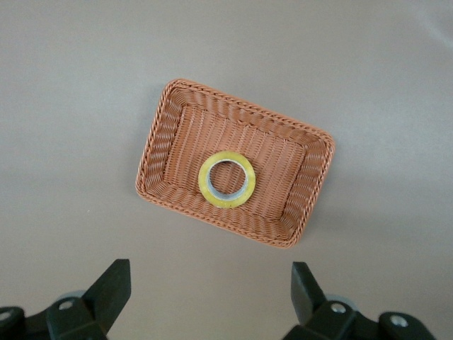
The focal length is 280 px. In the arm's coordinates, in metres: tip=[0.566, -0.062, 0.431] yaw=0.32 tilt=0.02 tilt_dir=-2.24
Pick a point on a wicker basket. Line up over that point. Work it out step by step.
Wicker basket: pixel (200, 122)
Going straight down, the gripper lands at: (227, 182)
Gap right in the image ≈ -0.054 m
Gap up in the image ≈ 0.129 m
Image right, in the arm's axes = (cos(yaw), sin(yaw)) = (cos(0.32), sin(0.32)) = (0.949, 0.315)
Image up, in the arm's axes = (-sin(yaw), cos(yaw)) = (-0.315, 0.949)
Move = gap right × image right + gap up × image up = -0.054 × (0.949, 0.315) + 0.129 × (-0.315, 0.949) = (-0.092, 0.105) m
New position = tip + move = (0.566, -0.062) + (-0.092, 0.105) = (0.474, 0.043) m
Length of the move = √((-0.092)² + 0.105²) = 0.140 m
Lined up before moving (within 0.02 m)? 0.140 ≥ 0.02, so no
